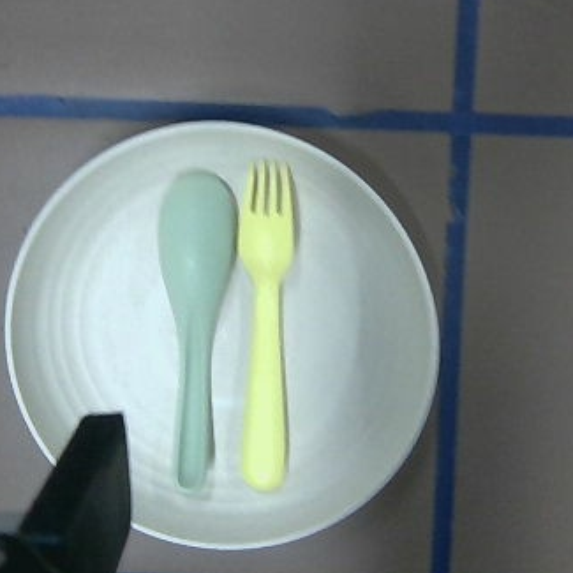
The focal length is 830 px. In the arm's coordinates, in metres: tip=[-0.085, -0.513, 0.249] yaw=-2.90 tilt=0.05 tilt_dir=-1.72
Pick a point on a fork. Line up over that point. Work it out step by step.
Fork: pixel (267, 231)
Where the gripper would land: (340, 233)
Offset right in the picture ≈ -0.034 m
Offset up in the picture ≈ 0.003 m
Picture right, in the arm's axes = (cos(yaw), sin(yaw)) = (cos(-2.90), sin(-2.90)) = (-0.971, -0.239)
Picture up, in the arm's axes = (-sin(yaw), cos(yaw)) = (0.239, -0.971)
Move = offset right * picture right + offset up * picture up = -0.034 * (-0.971, -0.239) + 0.003 * (0.239, -0.971) = (0.034, 0.005) m
Goal = tip + move = (-0.085, -0.513) + (0.034, 0.005) = (-0.051, -0.508) m
Distance to move = sqrt(0.034^2 + 0.005^2) = 0.034 m
Lined up to begin with (within 0.02 m)? 0.034 >= 0.02, so no
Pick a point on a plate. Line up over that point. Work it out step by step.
Plate: pixel (90, 325)
Where the gripper would land: (340, 233)
Offset right in the picture ≈ -0.122 m
Offset up in the picture ≈ -0.043 m
Picture right, in the arm's axes = (cos(yaw), sin(yaw)) = (cos(-2.90), sin(-2.90)) = (-0.971, -0.239)
Picture up, in the arm's axes = (-sin(yaw), cos(yaw)) = (0.239, -0.971)
Move = offset right * picture right + offset up * picture up = -0.122 * (-0.971, -0.239) + (-0.043) * (0.239, -0.971) = (0.108, 0.071) m
Goal = tip + move = (-0.085, -0.513) + (0.108, 0.071) = (0.023, -0.442) m
Distance to move = sqrt(0.108^2 + 0.071^2) = 0.129 m
Lined up to begin with (within 0.02 m)? 0.129 >= 0.02, so no
